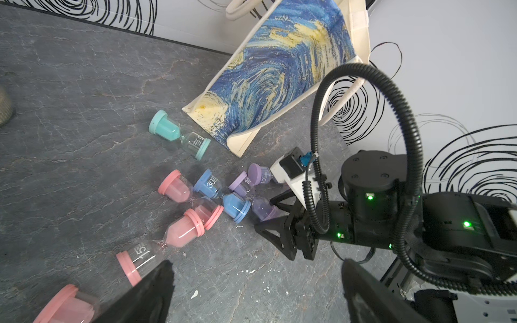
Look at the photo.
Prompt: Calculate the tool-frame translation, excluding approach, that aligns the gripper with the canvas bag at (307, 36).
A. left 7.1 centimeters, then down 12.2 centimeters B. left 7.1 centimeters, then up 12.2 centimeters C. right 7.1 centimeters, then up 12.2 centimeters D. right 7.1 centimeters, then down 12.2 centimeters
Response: C

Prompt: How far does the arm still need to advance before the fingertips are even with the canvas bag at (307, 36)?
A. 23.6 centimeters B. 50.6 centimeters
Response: A

